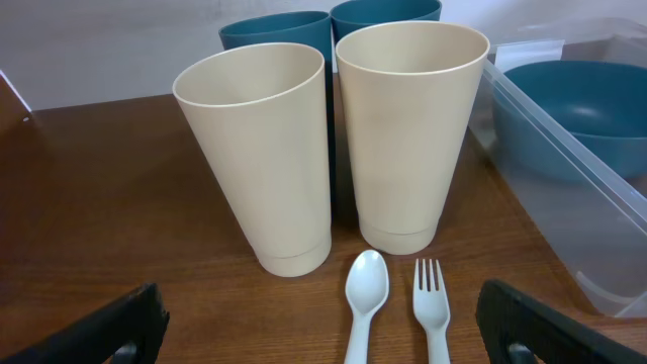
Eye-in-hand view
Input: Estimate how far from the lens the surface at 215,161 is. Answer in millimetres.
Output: It's roughly 195 mm from the lens.
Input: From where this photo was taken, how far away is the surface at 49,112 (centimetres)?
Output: 60.6 cm, roughly.
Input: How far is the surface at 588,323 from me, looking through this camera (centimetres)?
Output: The camera is 22.4 cm from the surface at 588,323.
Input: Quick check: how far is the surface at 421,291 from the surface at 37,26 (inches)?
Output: Roughly 27.8 in in a straight line.
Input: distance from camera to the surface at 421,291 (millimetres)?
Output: About 250 mm from the camera.
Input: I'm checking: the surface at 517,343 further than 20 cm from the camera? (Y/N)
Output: N
